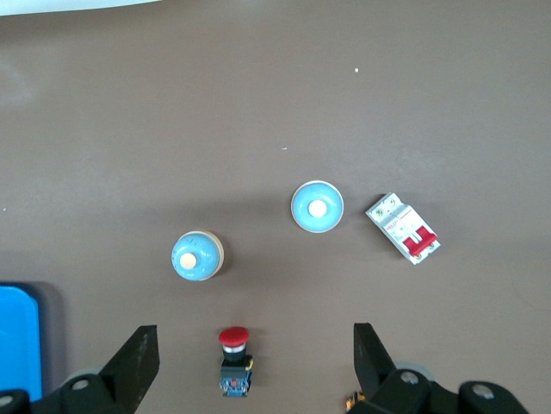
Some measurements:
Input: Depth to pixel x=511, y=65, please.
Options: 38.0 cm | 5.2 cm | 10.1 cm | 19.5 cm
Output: 38.0 cm
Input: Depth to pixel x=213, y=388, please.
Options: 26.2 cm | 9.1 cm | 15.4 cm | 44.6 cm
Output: 44.6 cm
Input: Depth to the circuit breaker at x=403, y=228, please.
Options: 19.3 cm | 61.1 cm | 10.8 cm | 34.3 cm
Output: 34.3 cm
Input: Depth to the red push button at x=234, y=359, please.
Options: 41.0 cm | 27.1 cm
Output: 41.0 cm
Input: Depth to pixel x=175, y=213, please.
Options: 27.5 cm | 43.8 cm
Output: 43.8 cm
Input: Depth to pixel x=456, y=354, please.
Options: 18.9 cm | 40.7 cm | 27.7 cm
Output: 40.7 cm
